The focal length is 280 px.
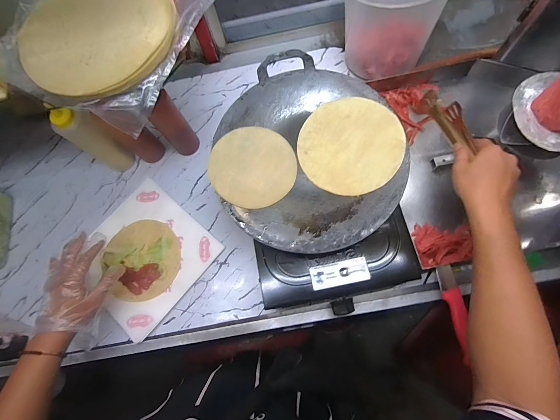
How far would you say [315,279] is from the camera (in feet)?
1.554

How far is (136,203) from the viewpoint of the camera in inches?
24.97

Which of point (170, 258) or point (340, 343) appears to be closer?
point (170, 258)

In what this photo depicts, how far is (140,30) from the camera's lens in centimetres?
39.4

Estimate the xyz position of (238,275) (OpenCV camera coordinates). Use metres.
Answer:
(-0.085, 0.136, 0.577)

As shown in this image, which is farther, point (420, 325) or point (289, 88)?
point (420, 325)

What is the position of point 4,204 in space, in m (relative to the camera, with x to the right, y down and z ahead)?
(-0.626, -0.012, 0.635)

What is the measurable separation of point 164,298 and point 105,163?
0.372m

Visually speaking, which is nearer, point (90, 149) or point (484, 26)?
point (90, 149)

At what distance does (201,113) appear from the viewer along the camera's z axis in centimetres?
71.6

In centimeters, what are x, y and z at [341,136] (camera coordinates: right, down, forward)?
(11.2, -13.3, 50.5)

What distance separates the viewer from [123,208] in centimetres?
63.9

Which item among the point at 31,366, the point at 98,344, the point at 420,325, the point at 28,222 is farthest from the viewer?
the point at 420,325

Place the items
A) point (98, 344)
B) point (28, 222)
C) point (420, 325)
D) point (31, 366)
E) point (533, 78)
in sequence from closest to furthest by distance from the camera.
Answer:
1. point (31, 366)
2. point (533, 78)
3. point (98, 344)
4. point (28, 222)
5. point (420, 325)

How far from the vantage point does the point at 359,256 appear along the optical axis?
48.3 centimetres

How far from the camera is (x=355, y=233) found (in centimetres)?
44.8

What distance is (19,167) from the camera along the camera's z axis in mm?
693

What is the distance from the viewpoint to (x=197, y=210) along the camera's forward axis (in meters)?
0.627

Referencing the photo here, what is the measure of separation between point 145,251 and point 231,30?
582 millimetres

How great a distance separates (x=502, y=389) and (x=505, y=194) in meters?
0.247

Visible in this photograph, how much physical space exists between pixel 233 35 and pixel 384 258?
2.167 ft

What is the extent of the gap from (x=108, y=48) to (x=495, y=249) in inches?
23.29

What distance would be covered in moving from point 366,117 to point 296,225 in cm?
23.3
